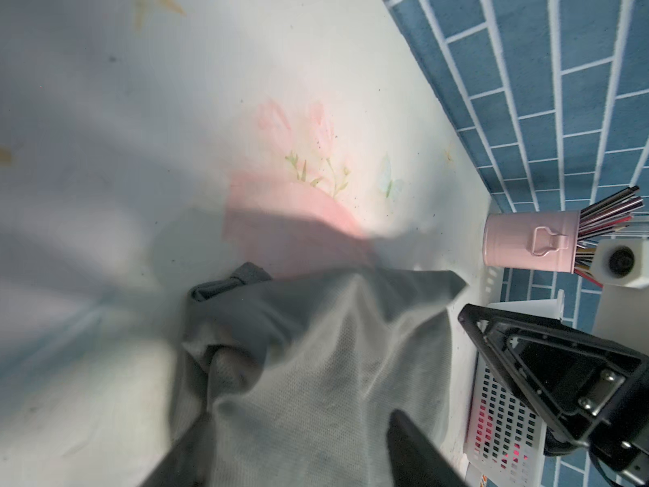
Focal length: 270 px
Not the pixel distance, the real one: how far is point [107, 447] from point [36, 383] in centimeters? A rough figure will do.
4
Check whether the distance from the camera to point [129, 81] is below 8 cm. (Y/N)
N
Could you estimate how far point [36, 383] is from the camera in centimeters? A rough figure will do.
8
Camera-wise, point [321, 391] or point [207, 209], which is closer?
point [207, 209]
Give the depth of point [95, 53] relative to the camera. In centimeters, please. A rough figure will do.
9
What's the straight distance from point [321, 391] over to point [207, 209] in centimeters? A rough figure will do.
11
